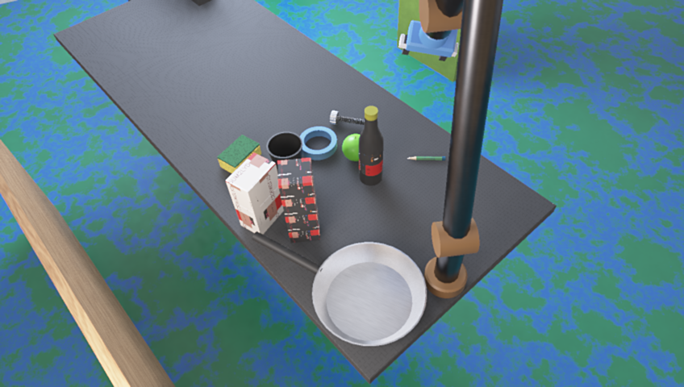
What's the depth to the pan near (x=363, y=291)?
About 1.121 m.
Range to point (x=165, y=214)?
About 2.196 m.
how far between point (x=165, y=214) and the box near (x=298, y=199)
About 1.300 m.
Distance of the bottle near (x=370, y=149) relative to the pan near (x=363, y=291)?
About 0.328 m.
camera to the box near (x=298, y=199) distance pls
About 1.082 m.
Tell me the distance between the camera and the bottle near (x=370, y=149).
About 1.200 m.
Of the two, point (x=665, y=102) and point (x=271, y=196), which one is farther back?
Point (x=665, y=102).
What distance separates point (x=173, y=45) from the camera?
About 1.711 m.
